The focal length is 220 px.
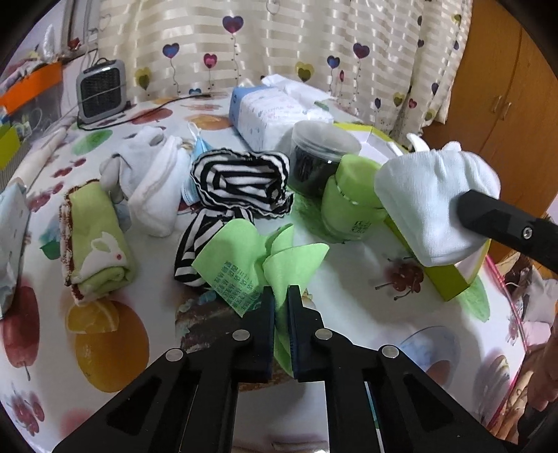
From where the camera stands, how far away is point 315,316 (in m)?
0.09

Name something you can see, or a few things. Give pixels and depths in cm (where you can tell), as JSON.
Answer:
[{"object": "light green cloth", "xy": [244, 258], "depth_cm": 13.0}, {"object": "tissue pack", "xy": [272, 112], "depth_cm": 19.3}, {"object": "green jar", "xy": [349, 206], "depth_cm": 15.5}, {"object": "small heater", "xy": [101, 91]}, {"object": "blue mask", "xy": [199, 150]}, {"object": "black-and-white striped cloth", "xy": [241, 181], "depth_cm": 14.9}]

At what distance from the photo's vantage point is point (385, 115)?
2.516 feet

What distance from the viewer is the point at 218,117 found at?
1.034 ft

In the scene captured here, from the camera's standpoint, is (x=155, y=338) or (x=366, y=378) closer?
(x=366, y=378)

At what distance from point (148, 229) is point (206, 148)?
0.10 metres

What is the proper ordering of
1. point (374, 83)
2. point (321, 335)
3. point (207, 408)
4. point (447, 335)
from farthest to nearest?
1. point (374, 83)
2. point (447, 335)
3. point (321, 335)
4. point (207, 408)

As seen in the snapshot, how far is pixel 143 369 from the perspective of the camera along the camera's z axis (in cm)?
9.1

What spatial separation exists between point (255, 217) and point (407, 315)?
154mm

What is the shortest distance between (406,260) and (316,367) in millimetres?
164

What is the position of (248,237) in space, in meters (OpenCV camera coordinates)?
(-0.019, 0.001, 0.134)

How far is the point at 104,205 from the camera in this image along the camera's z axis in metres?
0.12

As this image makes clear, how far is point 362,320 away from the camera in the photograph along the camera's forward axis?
0.456ft

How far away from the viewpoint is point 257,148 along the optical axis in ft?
0.75

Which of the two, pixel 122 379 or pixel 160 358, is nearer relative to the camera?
pixel 160 358

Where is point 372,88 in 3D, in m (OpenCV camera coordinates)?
(0.376, -0.589, 0.644)

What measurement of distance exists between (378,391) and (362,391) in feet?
0.04

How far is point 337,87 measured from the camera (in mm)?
608
